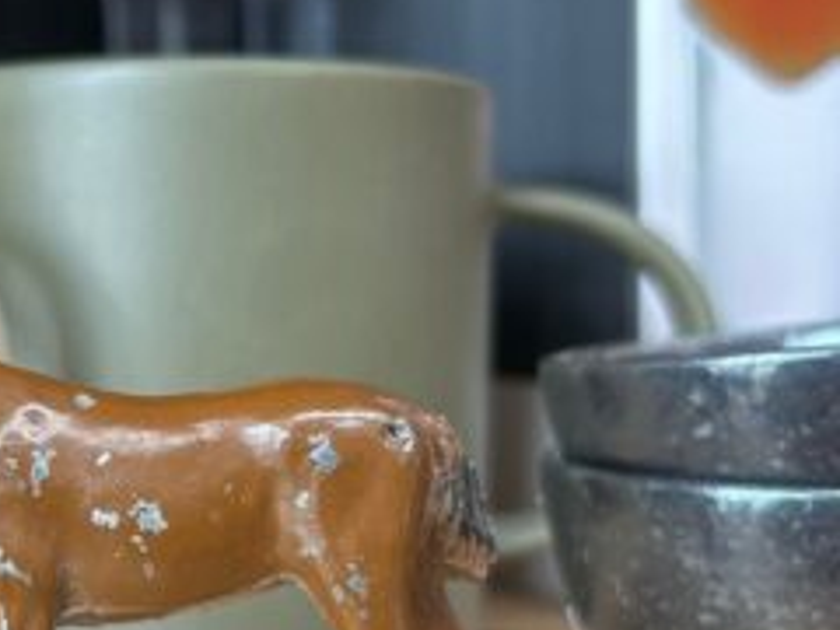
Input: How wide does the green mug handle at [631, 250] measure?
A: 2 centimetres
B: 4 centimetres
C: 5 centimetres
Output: B
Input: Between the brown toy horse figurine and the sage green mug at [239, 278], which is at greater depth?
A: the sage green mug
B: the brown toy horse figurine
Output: A
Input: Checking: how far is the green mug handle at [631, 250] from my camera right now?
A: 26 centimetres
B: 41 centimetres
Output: B
